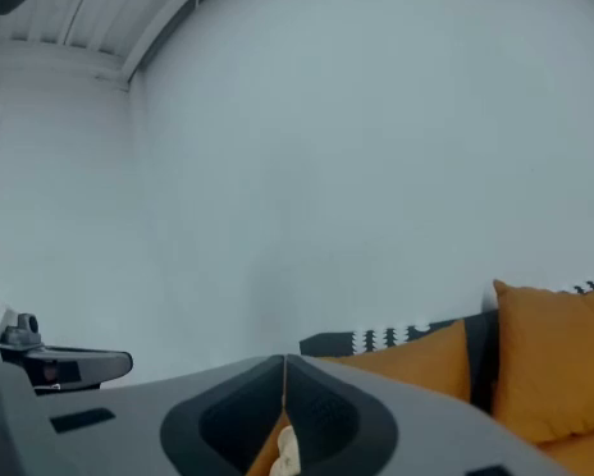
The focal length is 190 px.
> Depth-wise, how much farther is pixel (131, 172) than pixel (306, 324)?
34.8 centimetres
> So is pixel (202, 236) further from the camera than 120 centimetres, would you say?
nope
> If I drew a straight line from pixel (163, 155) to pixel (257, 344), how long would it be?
119.3 centimetres
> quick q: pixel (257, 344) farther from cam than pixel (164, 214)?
nope
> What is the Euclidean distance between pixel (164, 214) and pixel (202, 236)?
36.9 centimetres
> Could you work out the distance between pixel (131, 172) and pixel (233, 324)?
122.7 centimetres
